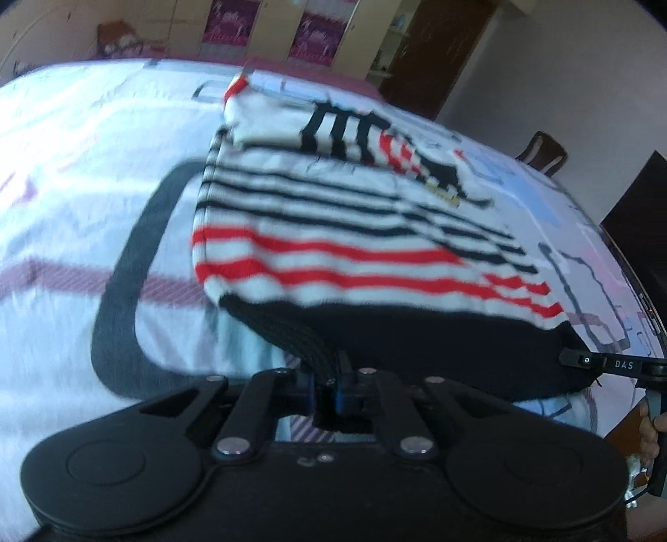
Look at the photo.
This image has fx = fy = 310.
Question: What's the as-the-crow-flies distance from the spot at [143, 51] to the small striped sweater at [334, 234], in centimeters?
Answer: Approximately 213.8 cm.

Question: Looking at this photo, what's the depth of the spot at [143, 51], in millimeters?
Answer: Approximately 1308 mm.

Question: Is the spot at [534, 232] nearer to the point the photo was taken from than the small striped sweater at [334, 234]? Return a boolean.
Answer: False

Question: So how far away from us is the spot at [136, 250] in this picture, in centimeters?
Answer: Approximately 19.0 cm.

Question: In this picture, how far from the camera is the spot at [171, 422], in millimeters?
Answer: Approximately 64 mm.

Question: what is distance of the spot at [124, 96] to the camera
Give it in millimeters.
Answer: Approximately 343 mm.

